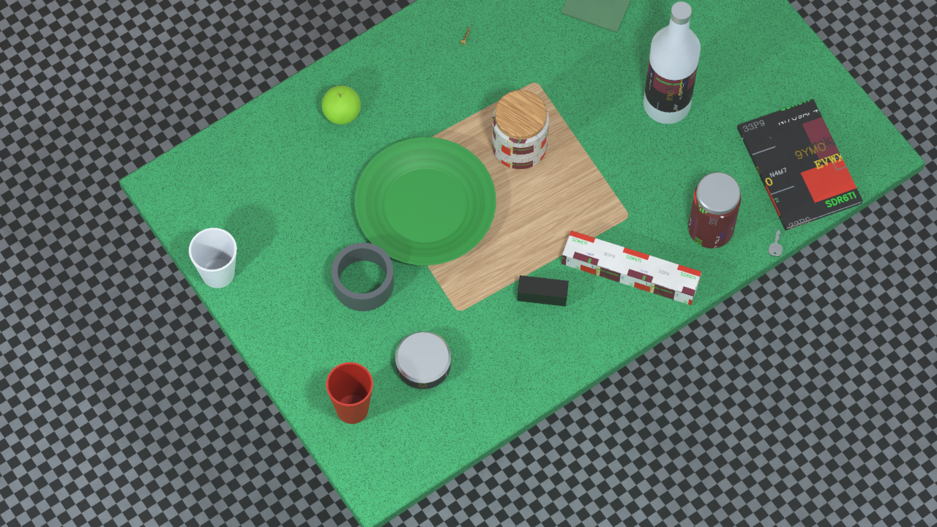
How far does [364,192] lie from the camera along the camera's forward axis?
157.74 inches

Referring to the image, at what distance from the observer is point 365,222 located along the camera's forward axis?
13.072 feet

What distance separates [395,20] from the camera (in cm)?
414.9

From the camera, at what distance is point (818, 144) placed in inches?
159.37

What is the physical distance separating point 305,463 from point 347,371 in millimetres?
974

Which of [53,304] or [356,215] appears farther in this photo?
[53,304]

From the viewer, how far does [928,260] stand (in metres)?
4.925

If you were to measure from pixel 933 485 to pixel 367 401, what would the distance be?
1.400 m

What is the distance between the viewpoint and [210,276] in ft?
12.794

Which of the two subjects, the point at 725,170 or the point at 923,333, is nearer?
the point at 725,170

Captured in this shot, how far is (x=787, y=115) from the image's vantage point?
13.349ft

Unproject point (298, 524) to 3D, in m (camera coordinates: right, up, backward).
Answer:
(-0.314, -0.481, -4.713)

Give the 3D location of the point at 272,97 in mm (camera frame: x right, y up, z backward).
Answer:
(-313, 265, -4093)

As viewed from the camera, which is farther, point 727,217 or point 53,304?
point 53,304

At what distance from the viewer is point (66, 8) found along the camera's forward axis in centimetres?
514.6

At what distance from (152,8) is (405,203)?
1.321m

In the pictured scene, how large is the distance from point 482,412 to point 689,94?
60.3cm
